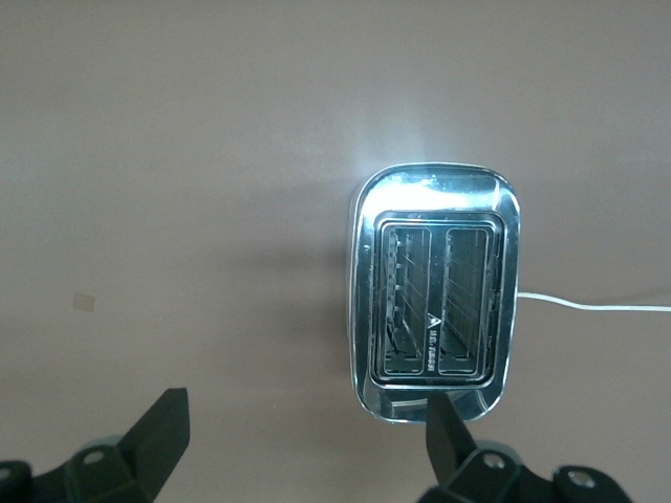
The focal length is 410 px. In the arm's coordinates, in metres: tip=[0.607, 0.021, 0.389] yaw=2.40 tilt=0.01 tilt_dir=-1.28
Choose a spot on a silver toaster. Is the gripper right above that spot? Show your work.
Silver toaster: pixel (435, 292)
Where the gripper would land: (329, 264)
Error right in the picture ≈ 0.103 m
Error up in the picture ≈ -0.003 m
Picture right, in the arm's axes = (cos(yaw), sin(yaw)) = (cos(2.40), sin(2.40)) = (-0.737, 0.675)
Picture up, in the arm's axes = (-sin(yaw), cos(yaw)) = (-0.675, -0.737)
Move = error right * picture right + error up * picture up = 0.103 * (-0.737, 0.675) + (-0.003) * (-0.675, -0.737) = (-0.074, 0.072) m
Goal = tip + move = (0.607, 0.021) + (-0.074, 0.072) = (0.533, 0.093) m
Distance to move = sqrt((-0.074)^2 + 0.072^2) = 0.103 m
Lined up (within 0.02 m)? 0.103 >= 0.02, so no
